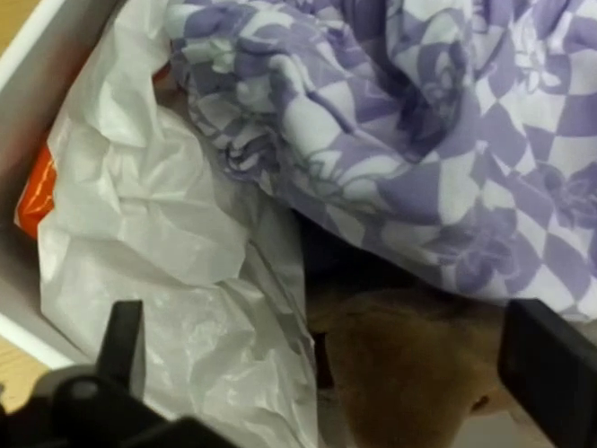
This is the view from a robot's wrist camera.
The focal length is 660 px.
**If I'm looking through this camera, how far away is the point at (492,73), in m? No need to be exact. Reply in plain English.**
In camera coordinates, the point at (492,73) has a depth of 0.21 m.

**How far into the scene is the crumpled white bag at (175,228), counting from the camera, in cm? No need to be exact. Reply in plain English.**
From the viewpoint of this photo, the crumpled white bag at (175,228) is 22 cm away.

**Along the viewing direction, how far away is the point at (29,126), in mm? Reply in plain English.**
The point at (29,126) appears at a camera distance of 252 mm.

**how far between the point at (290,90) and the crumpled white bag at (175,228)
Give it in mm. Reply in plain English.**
The direct distance between the point at (290,90) and the crumpled white bag at (175,228) works out to 66 mm.

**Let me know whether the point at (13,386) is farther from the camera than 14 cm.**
yes

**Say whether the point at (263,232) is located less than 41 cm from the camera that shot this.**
yes

